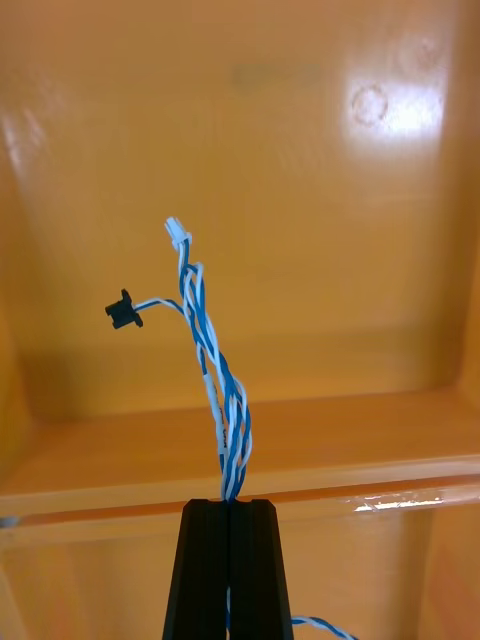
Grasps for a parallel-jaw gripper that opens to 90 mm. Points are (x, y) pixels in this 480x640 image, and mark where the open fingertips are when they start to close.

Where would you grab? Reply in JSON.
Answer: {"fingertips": [[169, 441], [293, 386]]}

